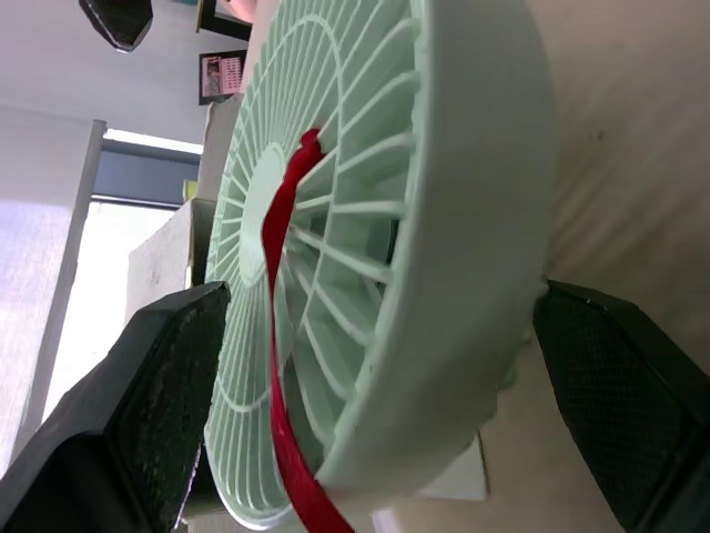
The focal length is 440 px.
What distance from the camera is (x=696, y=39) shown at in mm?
96

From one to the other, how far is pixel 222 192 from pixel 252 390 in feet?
0.350

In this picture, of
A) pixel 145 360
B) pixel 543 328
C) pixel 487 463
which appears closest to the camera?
pixel 145 360

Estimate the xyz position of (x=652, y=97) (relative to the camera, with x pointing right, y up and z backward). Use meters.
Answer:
(0.072, 0.041, -0.103)

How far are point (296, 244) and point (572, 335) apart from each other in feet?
0.195

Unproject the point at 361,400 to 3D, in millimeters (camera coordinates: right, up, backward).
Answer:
(1, -19, -60)

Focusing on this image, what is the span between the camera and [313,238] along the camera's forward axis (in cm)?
8.6

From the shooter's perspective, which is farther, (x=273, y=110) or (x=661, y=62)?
(x=273, y=110)

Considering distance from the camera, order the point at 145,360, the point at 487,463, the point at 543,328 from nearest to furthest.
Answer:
the point at 145,360, the point at 543,328, the point at 487,463

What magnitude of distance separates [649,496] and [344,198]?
65 millimetres

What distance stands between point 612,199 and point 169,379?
110mm

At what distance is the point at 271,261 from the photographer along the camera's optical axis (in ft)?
0.316

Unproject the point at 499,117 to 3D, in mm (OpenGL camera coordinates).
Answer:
(20, 21, -61)

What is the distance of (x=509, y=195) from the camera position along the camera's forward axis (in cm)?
6.1

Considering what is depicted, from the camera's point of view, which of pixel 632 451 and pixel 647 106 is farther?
pixel 647 106

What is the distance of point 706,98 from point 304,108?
3.62 inches

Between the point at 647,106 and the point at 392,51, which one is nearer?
the point at 392,51

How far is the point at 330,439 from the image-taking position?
6.4cm

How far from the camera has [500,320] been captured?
2.48 inches

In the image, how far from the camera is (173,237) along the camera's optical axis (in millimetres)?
292

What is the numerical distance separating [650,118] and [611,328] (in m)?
0.063

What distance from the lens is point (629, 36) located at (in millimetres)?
110

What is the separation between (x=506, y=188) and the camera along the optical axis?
0.198 feet
